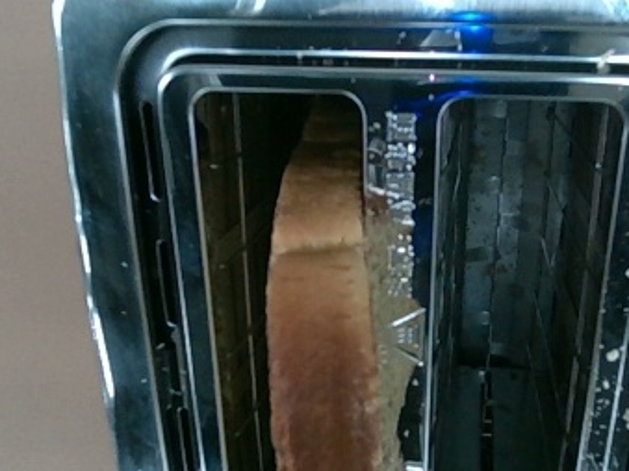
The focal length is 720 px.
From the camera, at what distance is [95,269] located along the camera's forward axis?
0.17 metres

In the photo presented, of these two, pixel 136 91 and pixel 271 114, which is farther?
pixel 271 114

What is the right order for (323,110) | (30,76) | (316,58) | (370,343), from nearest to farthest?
(370,343) < (316,58) < (323,110) < (30,76)

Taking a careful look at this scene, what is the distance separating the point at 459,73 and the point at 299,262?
0.05 meters

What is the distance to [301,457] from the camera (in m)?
0.12

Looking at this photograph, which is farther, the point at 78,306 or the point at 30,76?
the point at 78,306

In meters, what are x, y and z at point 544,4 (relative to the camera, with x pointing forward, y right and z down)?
(0.134, 0.042, -0.042)

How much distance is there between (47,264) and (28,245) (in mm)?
13

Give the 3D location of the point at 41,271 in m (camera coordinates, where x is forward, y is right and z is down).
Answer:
(0.392, -0.142, 0.020)

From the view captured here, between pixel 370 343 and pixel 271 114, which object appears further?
pixel 271 114

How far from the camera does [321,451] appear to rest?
12.2 centimetres

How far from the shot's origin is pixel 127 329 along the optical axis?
17.4 centimetres

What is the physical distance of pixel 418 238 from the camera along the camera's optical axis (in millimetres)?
156

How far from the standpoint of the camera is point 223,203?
0.17 meters

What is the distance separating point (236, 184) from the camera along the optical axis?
0.585ft

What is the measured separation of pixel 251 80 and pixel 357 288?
0.05 meters

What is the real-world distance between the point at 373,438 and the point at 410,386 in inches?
1.72

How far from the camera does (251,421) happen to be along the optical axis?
0.19 meters

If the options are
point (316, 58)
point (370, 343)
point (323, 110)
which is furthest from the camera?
point (323, 110)

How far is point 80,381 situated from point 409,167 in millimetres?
314

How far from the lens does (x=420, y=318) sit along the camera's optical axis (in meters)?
0.16

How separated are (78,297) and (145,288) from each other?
23.8 centimetres

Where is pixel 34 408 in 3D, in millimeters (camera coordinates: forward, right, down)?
(422, -161, 101)
